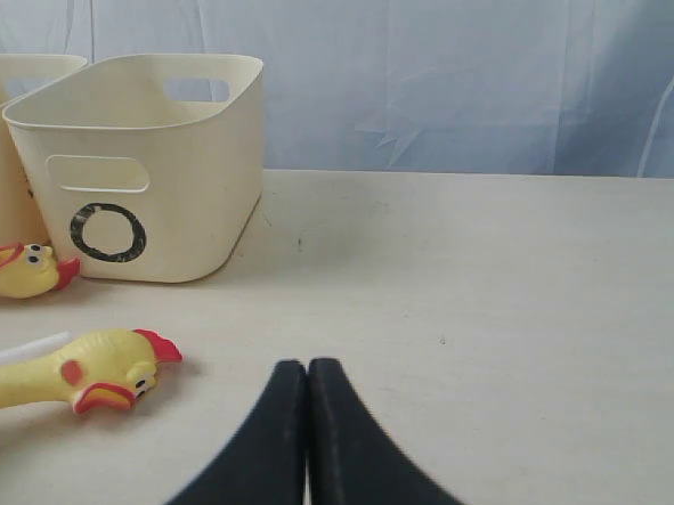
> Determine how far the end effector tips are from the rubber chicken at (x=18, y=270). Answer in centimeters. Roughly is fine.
40cm
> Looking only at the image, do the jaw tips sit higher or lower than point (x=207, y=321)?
lower
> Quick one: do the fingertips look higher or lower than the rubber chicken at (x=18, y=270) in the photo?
lower
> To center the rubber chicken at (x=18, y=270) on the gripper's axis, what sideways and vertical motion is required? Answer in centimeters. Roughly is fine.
left by 22cm, down by 10cm
